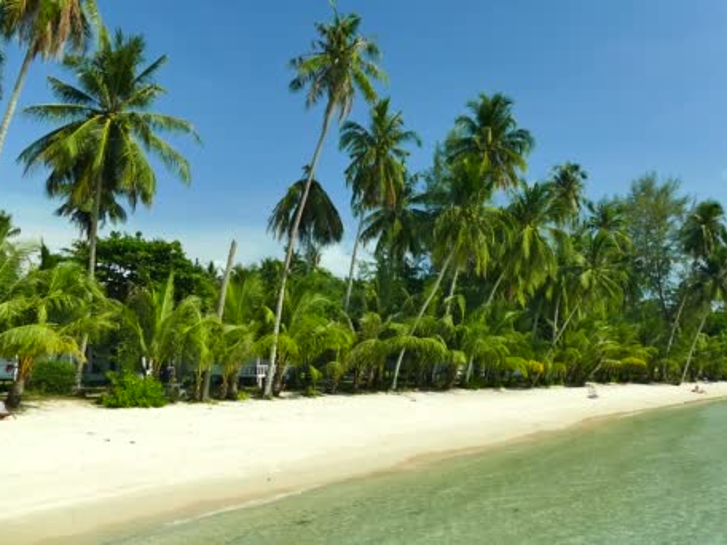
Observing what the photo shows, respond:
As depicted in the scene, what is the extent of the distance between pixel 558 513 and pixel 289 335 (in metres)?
11.6

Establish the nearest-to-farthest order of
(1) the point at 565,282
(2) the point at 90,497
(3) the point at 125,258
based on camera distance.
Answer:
(2) the point at 90,497
(3) the point at 125,258
(1) the point at 565,282

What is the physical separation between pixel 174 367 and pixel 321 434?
5237 mm

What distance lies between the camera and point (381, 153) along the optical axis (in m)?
26.4

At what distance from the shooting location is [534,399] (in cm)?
2606

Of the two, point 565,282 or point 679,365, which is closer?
point 565,282

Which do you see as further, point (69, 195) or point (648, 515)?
point (69, 195)

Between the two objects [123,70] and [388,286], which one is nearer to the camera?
[123,70]

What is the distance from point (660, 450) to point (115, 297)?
21.1 m

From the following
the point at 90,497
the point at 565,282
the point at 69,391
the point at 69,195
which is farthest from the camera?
the point at 565,282

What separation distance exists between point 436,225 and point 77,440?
17.6 metres

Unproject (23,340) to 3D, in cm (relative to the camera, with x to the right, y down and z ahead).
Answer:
(-658, 131, 1257)

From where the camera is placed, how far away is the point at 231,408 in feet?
54.4

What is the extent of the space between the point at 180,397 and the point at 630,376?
34017 millimetres

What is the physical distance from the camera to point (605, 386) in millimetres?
36278

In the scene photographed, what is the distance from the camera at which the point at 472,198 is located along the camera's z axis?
25683 mm

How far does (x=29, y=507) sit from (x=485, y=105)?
26302 millimetres

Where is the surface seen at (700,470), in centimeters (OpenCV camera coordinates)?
(743, 438, 1334)

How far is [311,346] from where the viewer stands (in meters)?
19.7

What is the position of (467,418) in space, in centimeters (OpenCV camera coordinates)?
(326, 455, 1933)

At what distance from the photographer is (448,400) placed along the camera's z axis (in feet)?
75.6

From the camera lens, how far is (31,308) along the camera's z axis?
44.8ft

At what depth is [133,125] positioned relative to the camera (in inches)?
748
